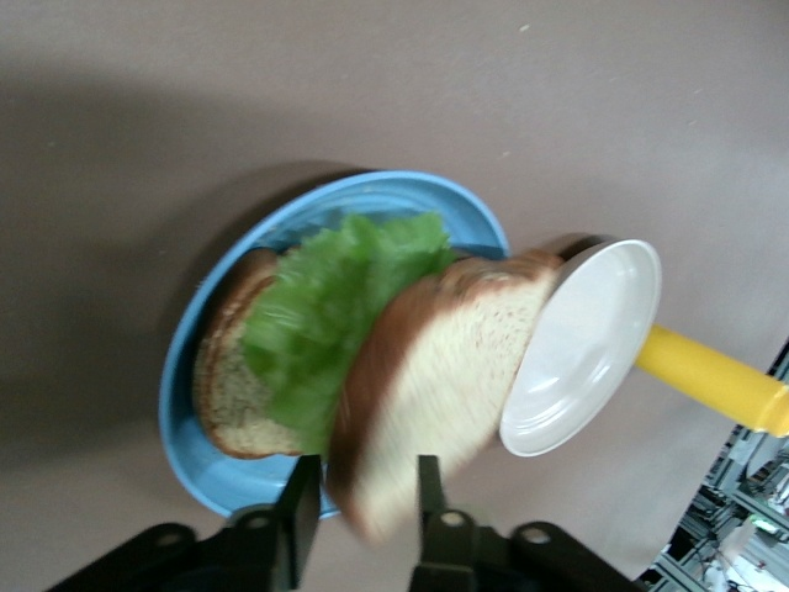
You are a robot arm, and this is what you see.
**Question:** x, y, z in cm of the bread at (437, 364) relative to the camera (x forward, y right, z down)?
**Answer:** (18.3, 1.5, 2.4)

